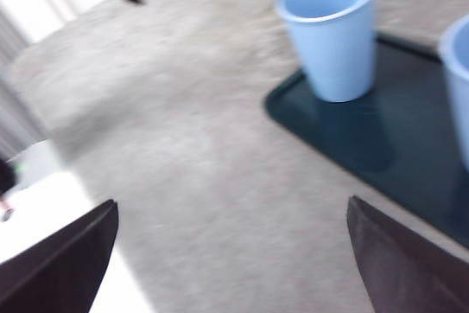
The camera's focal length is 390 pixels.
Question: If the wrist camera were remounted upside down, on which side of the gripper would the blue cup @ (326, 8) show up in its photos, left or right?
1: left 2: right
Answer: 1

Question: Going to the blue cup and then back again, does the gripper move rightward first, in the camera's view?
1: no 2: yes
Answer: 2

